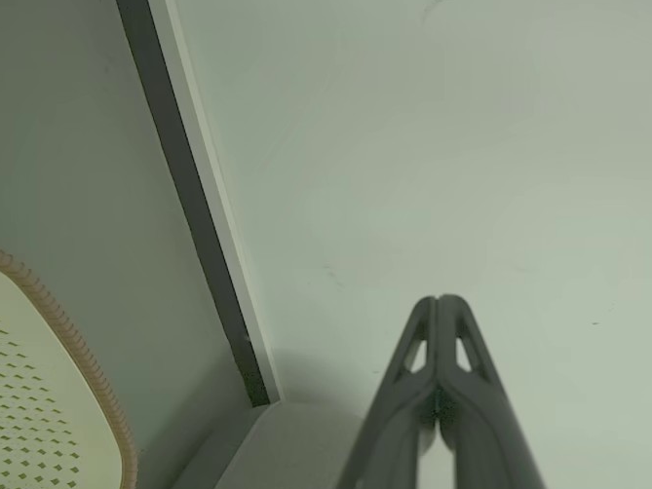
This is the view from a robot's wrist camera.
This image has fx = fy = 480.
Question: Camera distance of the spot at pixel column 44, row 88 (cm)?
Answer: Roughly 55.2 cm.

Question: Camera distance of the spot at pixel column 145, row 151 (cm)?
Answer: Roughly 68.3 cm.

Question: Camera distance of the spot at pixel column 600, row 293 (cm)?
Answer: Roughly 52.4 cm.

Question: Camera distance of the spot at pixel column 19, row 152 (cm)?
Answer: Roughly 52.9 cm.

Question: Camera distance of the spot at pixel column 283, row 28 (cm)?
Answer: Roughly 54.6 cm.

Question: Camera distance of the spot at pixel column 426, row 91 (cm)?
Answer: Roughly 53.2 cm.

